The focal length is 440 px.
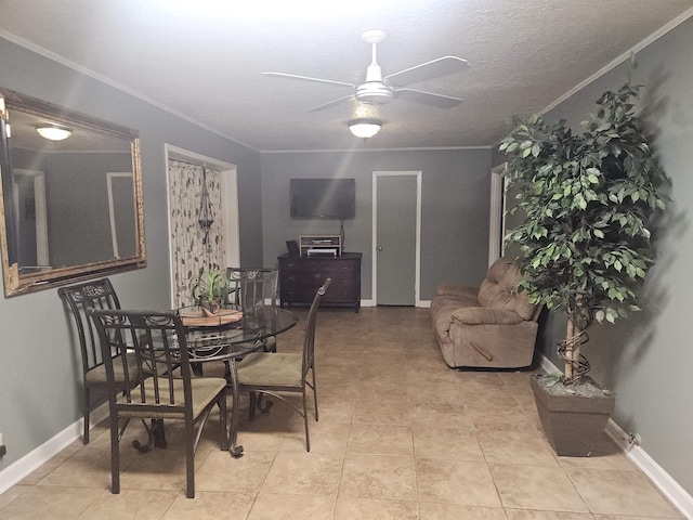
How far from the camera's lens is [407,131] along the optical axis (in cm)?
495

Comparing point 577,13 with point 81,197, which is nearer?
point 577,13

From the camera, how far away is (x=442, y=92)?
129 inches

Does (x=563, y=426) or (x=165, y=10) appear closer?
(x=165, y=10)

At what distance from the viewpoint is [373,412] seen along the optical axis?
314 centimetres

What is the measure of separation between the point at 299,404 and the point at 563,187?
7.44 ft

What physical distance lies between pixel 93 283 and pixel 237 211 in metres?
2.85

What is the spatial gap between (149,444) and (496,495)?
197 centimetres

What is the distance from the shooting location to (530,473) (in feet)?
7.86

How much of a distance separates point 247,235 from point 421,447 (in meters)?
4.05

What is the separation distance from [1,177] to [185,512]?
73.7 inches

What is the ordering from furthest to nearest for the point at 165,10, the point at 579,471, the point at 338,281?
the point at 338,281
the point at 579,471
the point at 165,10

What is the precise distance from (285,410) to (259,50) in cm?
234

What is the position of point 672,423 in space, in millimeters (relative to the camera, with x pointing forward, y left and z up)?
(2189, -1622, -810)

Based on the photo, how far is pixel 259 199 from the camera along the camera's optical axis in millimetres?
6512

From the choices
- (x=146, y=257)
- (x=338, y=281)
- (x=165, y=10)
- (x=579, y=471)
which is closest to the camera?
(x=165, y=10)

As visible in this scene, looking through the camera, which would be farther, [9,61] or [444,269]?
[444,269]

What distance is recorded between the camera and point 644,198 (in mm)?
2113

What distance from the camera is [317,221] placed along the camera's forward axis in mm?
6547

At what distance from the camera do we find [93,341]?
2.77 m

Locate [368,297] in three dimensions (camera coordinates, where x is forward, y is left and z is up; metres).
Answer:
(6.59, -0.33, -0.56)

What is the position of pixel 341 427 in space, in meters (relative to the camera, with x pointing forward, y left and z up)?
(2.92, 0.03, -1.11)

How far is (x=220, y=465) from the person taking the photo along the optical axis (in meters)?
2.48
